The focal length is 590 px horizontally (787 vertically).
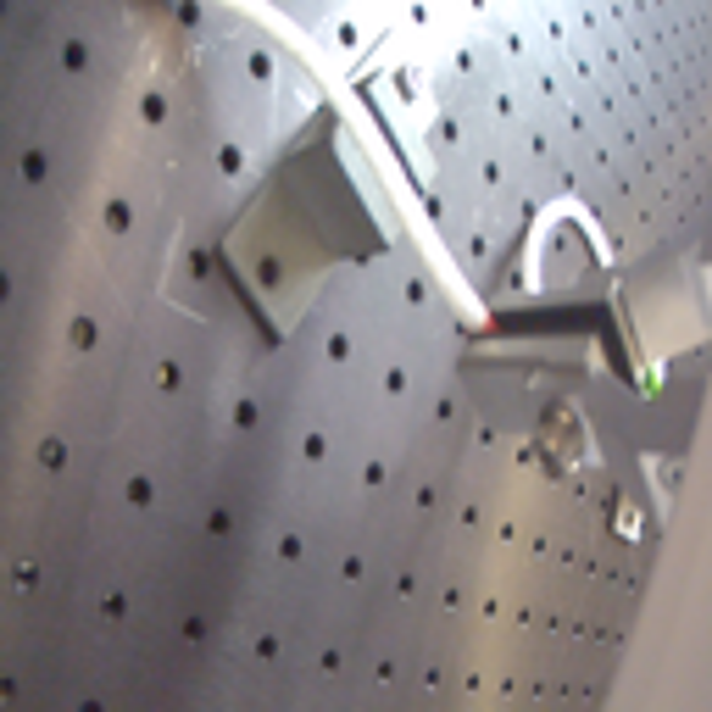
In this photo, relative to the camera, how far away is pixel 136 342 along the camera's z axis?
0.146 metres

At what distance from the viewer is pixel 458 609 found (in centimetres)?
21.9

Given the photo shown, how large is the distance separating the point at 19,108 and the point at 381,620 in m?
0.164

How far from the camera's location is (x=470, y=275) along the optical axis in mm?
218

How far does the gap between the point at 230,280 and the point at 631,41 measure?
26.8 centimetres

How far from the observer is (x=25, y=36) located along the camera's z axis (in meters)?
0.124

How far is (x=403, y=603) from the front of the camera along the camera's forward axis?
0.664ft

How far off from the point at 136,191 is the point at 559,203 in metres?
0.180

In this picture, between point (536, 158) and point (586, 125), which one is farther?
point (586, 125)

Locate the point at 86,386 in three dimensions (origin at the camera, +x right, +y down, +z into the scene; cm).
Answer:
(-7.0, 0.5, 13.8)

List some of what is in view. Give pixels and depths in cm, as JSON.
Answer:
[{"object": "small grey metal clip fixture", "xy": [314, 225], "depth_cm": 17.4}]

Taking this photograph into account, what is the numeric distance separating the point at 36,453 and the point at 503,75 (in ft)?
0.663

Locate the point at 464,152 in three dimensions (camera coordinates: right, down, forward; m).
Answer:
(0.039, -0.059, 0.215)

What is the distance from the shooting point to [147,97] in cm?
14.7

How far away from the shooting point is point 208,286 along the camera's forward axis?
6.21 inches

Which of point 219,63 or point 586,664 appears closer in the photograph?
point 219,63

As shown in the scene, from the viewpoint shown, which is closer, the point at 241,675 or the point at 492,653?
the point at 241,675

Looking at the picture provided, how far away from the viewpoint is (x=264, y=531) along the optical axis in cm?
17.0
